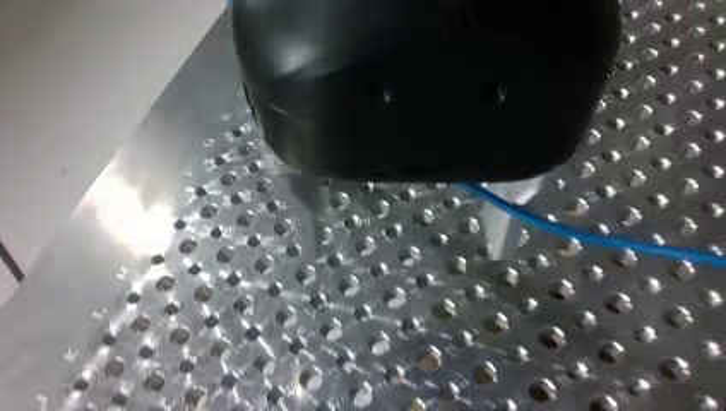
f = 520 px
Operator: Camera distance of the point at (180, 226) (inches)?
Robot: 9.7 inches
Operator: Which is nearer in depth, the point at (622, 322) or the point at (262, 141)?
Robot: The point at (622, 322)
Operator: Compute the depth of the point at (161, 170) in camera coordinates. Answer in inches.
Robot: 10.6 inches
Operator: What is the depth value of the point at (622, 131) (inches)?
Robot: 9.2 inches
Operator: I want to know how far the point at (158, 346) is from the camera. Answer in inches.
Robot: 8.4 inches
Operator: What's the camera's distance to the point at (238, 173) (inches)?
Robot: 10.2 inches
